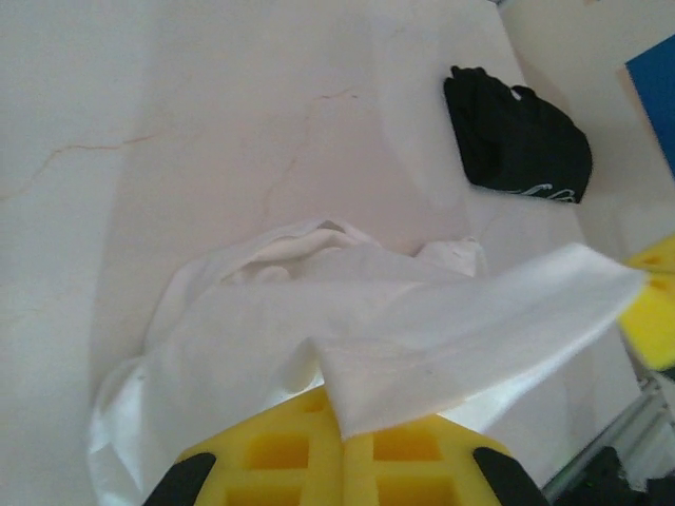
Find the real distance, not the image one, between pixel <431, 53> and pixel <23, 227>. No need to be exact.
Answer: 53 centimeters
Find the real distance, not the image one, between pixel <631, 270> and pixel <124, 458>. No need to be exact.
Answer: 29 centimeters
Find the real distance, not the image one, between pixel <374, 403> and pixel <342, 65>. No need to be exact.
Answer: 46 centimeters
distance from camera to pixel <614, 89>? No need to be exact.
Answer: 65 centimeters
How far is pixel <342, 65> from where the picture was taken? No need to be exact.
Answer: 47 centimeters
Is the gap between the camera and pixel <631, 270> smaller than 39 centimeters? (Y/N)
Answer: Y
Looking at this photo, what's the depth of pixel <374, 403>? No need to be exact.
Answer: 8 centimeters
please estimate depth for pixel <124, 458>
No need to be exact.
Answer: 25 centimeters
